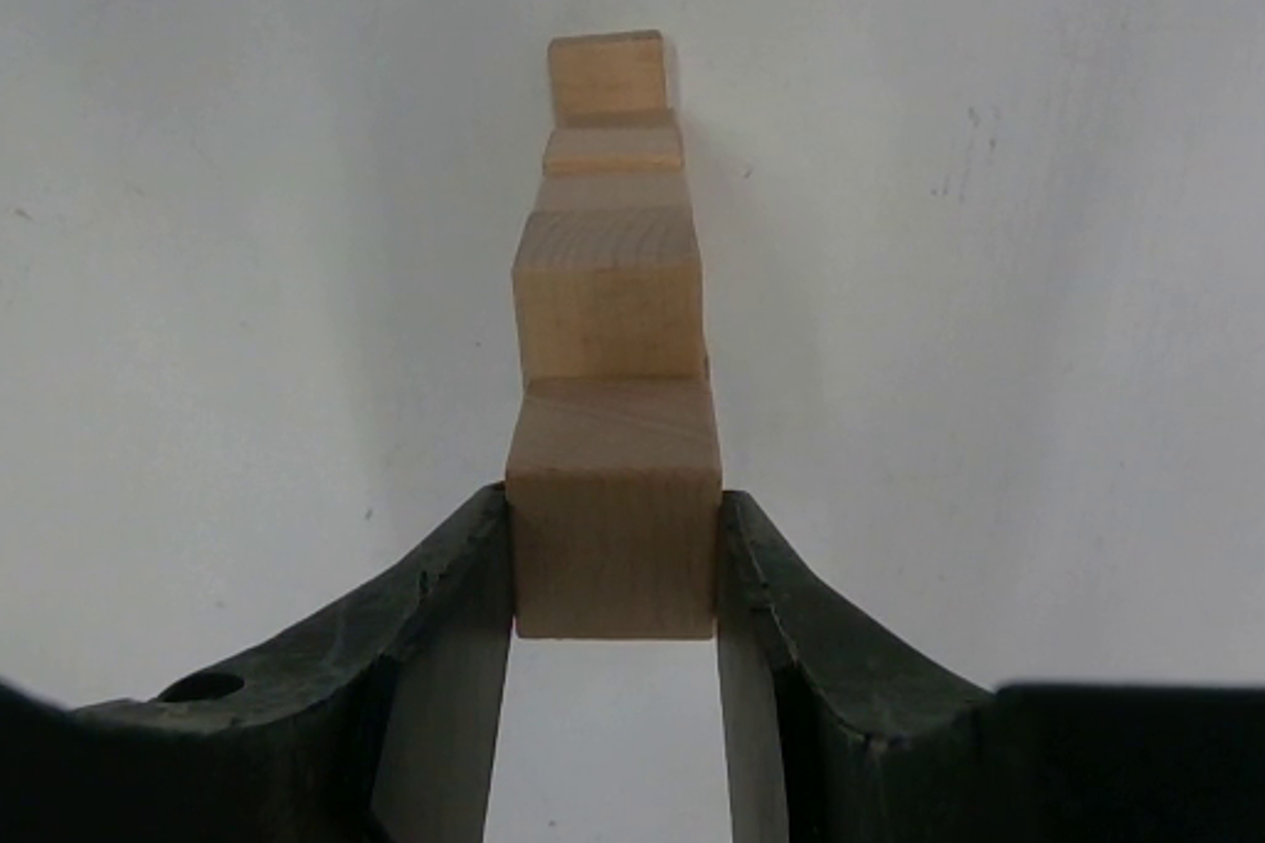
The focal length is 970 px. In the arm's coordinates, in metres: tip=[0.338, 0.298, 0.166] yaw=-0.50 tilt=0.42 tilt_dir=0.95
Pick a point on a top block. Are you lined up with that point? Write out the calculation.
Top block: at (612, 516)
Where the gripper would land: (616, 507)
Offset right in the picture ≈ -0.001 m
Offset up in the picture ≈ 0.006 m
Picture right, in the arm's axes = (cos(yaw), sin(yaw)) = (cos(-0.50), sin(-0.50)) = (0.878, -0.479)
Picture up, in the arm's axes = (-sin(yaw), cos(yaw)) = (0.479, 0.878)
Move = offset right × picture right + offset up × picture up = -0.001 × (0.878, -0.479) + 0.006 × (0.479, 0.878) = (0.002, 0.006) m
New position = tip + move = (0.338, 0.298) + (0.002, 0.006) = (0.340, 0.304) m
Length of the move = √(0.002² + 0.006²) = 0.006 m
Lined up (within 0.02 m)? 0.006 < 0.02, so yes
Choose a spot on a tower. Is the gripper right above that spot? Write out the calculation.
Tower: at (612, 272)
Where the gripper would land: (616, 507)
Offset right in the picture ≈ 0.000 m
Offset up in the picture ≈ 0.032 m
Picture right, in the arm's axes = (cos(yaw), sin(yaw)) = (cos(-0.50), sin(-0.50)) = (0.878, -0.479)
Picture up, in the arm's axes = (-sin(yaw), cos(yaw)) = (0.479, 0.878)
Move = offset right × picture right + offset up × picture up = 0.000 × (0.878, -0.479) + 0.032 × (0.479, 0.878) = (0.015, 0.028) m
New position = tip + move = (0.338, 0.298) + (0.015, 0.028) = (0.353, 0.326) m
Length of the move = √(0.015² + 0.028²) = 0.032 m
Lined up (within 0.02 m)? 0.032 ≥ 0.02, so no
